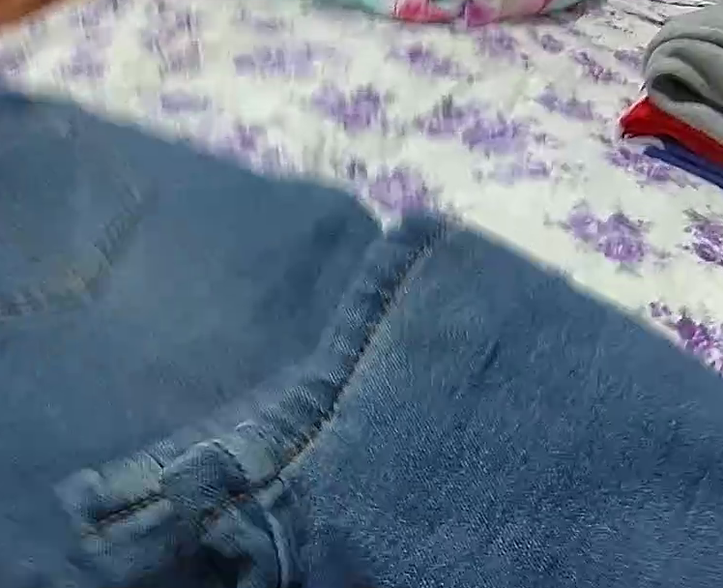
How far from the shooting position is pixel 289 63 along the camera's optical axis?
15.40 inches

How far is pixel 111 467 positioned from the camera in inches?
4.92

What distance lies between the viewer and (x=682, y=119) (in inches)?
12.81

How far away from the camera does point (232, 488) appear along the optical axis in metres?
0.122

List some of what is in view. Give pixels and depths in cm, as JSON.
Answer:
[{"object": "jeans", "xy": [241, 512], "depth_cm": 11.9}]

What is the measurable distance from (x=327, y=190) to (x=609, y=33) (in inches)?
20.42

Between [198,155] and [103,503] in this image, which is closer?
[103,503]

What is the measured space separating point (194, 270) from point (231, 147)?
0.399 feet

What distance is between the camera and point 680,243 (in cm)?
27.2

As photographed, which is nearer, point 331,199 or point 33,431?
point 33,431

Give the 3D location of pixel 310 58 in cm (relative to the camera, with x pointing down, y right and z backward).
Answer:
(-16.7, -3.0, -39.7)

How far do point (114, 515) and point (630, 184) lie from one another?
12.10 inches

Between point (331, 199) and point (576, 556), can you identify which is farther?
point (331, 199)

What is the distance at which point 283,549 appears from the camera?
0.377ft

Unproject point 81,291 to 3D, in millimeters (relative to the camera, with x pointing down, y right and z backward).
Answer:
(-3, -85, -168)

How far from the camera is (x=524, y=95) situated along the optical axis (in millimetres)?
386

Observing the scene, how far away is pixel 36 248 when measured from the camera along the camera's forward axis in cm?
17.8

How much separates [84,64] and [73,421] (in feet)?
1.264
